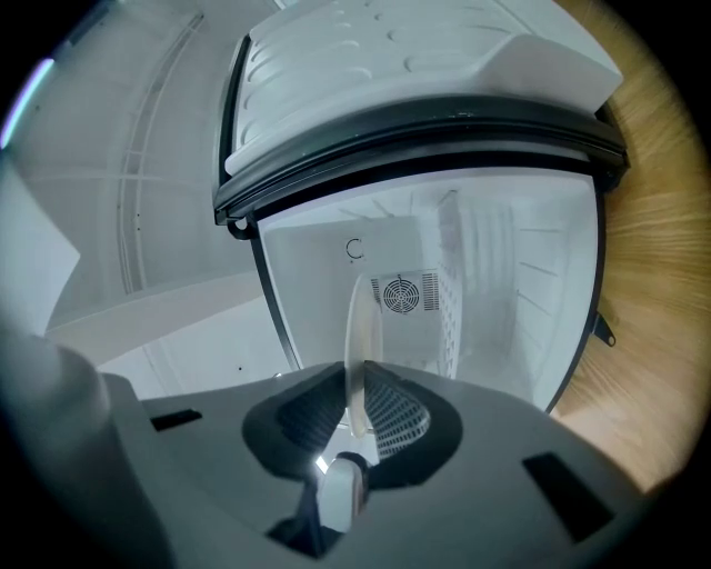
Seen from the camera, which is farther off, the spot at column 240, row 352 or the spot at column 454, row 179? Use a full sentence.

Measured from the camera, the farther of the spot at column 240, row 352 and the spot at column 454, row 179 is the spot at column 240, row 352.

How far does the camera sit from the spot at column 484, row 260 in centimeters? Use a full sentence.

The spot at column 484, row 260 is at a depth of 30.0 centimeters.

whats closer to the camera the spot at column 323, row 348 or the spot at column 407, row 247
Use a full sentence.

Between the spot at column 323, row 348 and the spot at column 407, row 247, the one more in the foreground is the spot at column 323, row 348.

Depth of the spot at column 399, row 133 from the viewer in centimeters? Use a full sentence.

The depth of the spot at column 399, row 133 is 8.4 centimeters.

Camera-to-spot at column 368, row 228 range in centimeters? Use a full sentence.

The image puts the spot at column 368, row 228 at a depth of 35.3 centimeters.

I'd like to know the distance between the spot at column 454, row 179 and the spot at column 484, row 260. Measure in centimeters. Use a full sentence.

The spot at column 454, row 179 and the spot at column 484, row 260 sit about 26.0 centimeters from each other.

